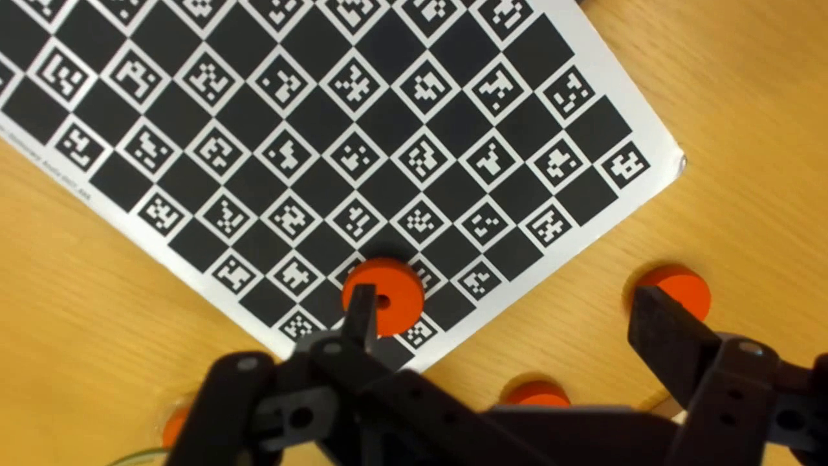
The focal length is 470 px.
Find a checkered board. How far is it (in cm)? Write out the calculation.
Position in the image: (297, 138)
Edges: (63, 184), (666, 184)
Size in the image = 666 - 63 = 603 px
Real size ≈ 25.6 cm
Distance from the camera = focal length × real size / size in the image = 470 × 25.6 / 603 = 20.0 cm
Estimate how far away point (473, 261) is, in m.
0.22
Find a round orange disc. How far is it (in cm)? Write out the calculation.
Position in the image: (541, 393)
Edges: (511, 391), (565, 394)
Size in the image = √((565 - 511)² + (394 - 391)²) = 54 px
Real size ≈ 2.8 cm
Distance from the camera = focal length × real size / size in the image = 470 × 2.8 / 54 = 24.4 cm
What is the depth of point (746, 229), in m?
0.23
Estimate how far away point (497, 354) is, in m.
0.25
